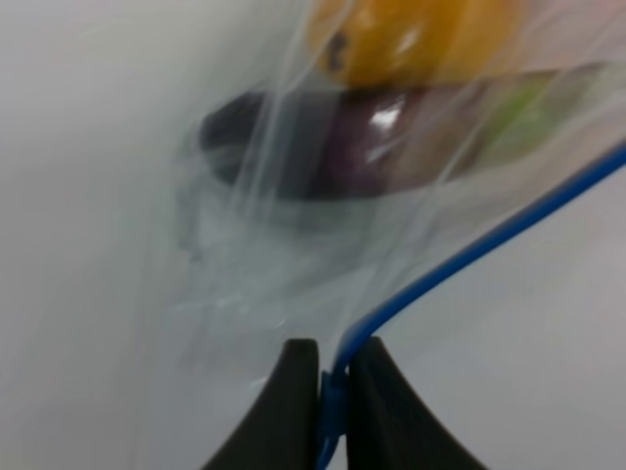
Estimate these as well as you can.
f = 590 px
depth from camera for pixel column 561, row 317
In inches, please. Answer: 7.6 in
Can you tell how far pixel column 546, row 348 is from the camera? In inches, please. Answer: 7.6 in
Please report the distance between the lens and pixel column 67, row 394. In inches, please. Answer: 10.0 in
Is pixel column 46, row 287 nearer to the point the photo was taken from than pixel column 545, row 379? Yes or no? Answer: No
